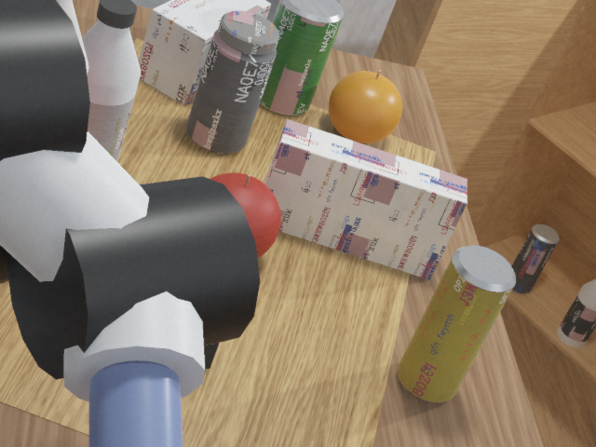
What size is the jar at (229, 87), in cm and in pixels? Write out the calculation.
True size ≈ 13.9 cm
Endpoints: (209, 151), (254, 14)
Apparent size = √((254 - 209)² + (151 - 14)²) = 144 px
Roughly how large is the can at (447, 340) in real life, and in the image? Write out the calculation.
True size ≈ 13.9 cm
Endpoints: (419, 398), (493, 250)
Apparent size = √((493 - 419)² + (398 - 250)²) = 165 px
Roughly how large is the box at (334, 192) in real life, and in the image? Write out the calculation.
True size ≈ 17.6 cm
Endpoints: (268, 170), (452, 231)
Apparent size = √((452 - 268)² + (231 - 170)²) = 194 px
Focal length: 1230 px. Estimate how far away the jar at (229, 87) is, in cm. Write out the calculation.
Distance = focal length × true size / apparent size = 1230 × 13.9 / 144 = 118.7 cm
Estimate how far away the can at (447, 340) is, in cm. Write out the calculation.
Distance = focal length × true size / apparent size = 1230 × 13.9 / 165 = 103.6 cm
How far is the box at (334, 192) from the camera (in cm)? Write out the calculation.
Distance = focal length × true size / apparent size = 1230 × 17.6 / 194 = 111.6 cm
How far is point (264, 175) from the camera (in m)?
1.201
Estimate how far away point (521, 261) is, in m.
2.264
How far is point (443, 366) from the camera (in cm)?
98.9
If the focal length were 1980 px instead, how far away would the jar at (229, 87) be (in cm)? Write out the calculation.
Distance = focal length × true size / apparent size = 1980 × 13.9 / 144 = 191.1 cm
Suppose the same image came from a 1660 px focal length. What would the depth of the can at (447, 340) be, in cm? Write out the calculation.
Distance = focal length × true size / apparent size = 1660 × 13.9 / 165 = 139.8 cm
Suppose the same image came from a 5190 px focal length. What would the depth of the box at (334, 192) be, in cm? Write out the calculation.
Distance = focal length × true size / apparent size = 5190 × 17.6 / 194 = 470.8 cm
